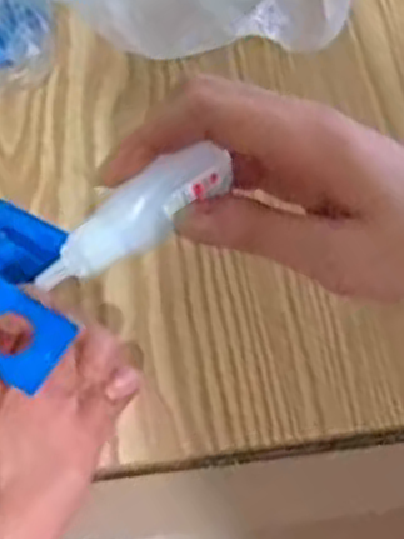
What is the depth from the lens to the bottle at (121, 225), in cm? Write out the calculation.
Opposite edges: (38, 289), (225, 150)
Actual size across the line of sight ≈ 7.8 cm
Size in pixels = √((225 - 38)² + (289 - 150)²) = 233 px
Focal length ≈ 1000 px
Distance from the camera = focal length × actual size / size in pixels = 1000 × 7.8 / 233 = 33.5 cm
